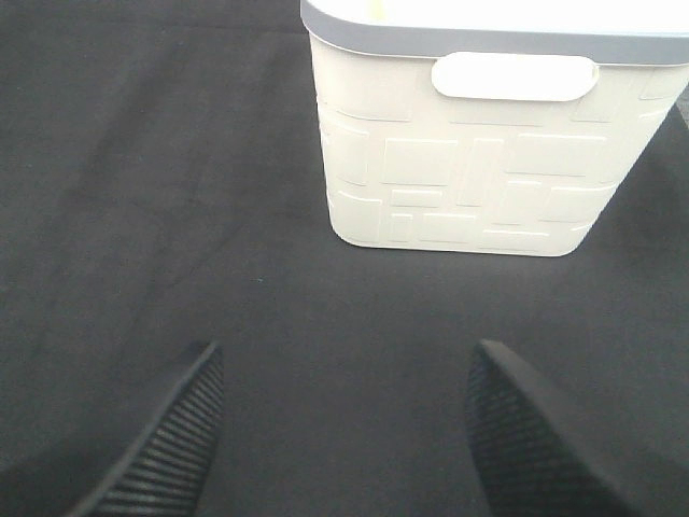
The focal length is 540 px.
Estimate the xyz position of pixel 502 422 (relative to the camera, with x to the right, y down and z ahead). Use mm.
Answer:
(29, 34, 101)

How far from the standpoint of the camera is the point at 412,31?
291 mm

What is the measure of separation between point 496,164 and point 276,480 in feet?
0.817

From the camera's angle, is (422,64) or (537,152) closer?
(422,64)

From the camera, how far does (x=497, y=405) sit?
10.4 cm

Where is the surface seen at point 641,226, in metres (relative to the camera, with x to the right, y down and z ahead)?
(0.258, -0.011, 0.473)

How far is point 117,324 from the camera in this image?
0.398 m

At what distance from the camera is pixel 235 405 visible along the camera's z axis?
0.362 metres

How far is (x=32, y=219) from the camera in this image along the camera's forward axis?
18.10 inches

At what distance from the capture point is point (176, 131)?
53.6 cm

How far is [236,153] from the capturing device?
51.9cm

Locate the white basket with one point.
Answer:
(474, 162)

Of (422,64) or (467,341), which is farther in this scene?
(467,341)

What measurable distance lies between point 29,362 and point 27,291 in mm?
63

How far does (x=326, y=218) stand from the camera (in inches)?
18.52

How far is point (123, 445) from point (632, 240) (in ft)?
1.561

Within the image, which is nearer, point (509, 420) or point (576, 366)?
point (509, 420)

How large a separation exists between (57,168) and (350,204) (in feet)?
0.932
